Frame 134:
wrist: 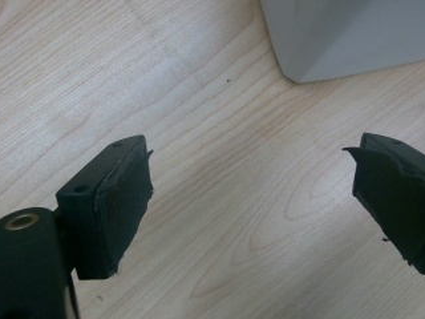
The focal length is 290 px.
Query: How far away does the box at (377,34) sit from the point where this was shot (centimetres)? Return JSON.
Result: {"value_cm": 13.5}
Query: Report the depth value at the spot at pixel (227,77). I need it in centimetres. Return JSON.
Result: {"value_cm": 19.5}
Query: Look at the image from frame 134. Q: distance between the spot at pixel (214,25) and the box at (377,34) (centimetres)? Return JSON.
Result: {"value_cm": 10.7}
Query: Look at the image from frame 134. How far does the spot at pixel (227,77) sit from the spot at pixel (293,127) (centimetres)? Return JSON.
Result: {"value_cm": 5.6}
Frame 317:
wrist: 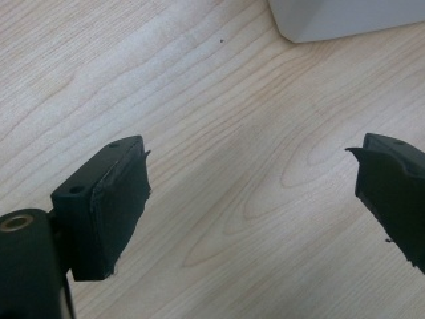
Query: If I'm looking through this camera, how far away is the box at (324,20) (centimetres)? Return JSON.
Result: {"value_cm": 15.1}
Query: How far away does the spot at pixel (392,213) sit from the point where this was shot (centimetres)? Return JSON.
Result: {"value_cm": 8.5}
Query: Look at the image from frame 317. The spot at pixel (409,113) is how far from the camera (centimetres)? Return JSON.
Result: {"value_cm": 18.4}
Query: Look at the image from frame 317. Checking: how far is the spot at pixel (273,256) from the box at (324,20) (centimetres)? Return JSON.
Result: {"value_cm": 14.0}
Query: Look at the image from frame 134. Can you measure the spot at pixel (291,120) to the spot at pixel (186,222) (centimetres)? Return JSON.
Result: {"value_cm": 9.8}
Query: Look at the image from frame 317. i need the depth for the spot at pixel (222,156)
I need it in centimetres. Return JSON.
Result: {"value_cm": 17.9}
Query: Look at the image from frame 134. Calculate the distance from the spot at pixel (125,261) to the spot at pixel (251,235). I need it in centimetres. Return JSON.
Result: {"value_cm": 8.1}
